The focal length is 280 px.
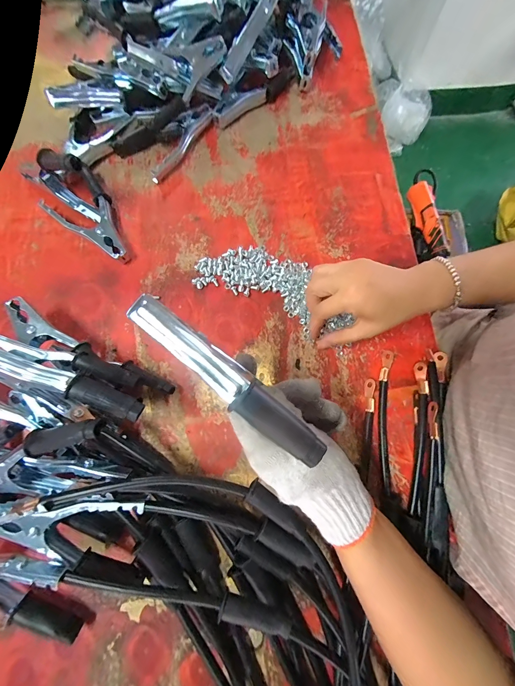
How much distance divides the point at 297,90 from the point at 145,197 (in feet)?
0.981

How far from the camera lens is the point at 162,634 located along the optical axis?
0.899 ft

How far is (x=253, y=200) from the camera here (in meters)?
0.392

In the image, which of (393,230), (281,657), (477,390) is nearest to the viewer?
(477,390)

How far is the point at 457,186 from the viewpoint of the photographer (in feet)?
4.714

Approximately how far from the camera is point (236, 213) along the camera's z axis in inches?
15.15

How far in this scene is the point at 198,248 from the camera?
371mm

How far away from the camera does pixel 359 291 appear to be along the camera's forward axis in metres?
0.272

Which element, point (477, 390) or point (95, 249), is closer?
point (477, 390)

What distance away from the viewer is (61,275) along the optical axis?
0.361 meters

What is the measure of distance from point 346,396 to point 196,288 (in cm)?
22.7

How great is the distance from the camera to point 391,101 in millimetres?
1329

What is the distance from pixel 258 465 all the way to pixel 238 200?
1.132 feet

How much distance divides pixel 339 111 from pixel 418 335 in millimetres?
371

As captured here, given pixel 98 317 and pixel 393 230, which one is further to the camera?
pixel 393 230

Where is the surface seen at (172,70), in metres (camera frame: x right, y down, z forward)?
(-0.109, -0.352, 0.362)

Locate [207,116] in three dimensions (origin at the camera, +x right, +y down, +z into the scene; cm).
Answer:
(-7.3, -33.3, 41.2)

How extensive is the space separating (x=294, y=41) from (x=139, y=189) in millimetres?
345

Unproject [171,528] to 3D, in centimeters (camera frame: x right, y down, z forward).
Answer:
(-8.7, 18.7, 28.3)

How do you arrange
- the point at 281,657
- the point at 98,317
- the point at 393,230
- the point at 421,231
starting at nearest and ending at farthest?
1. the point at 281,657
2. the point at 98,317
3. the point at 393,230
4. the point at 421,231

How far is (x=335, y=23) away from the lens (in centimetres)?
47.8

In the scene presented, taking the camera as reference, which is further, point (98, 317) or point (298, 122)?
point (298, 122)

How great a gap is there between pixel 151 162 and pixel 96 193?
0.096m
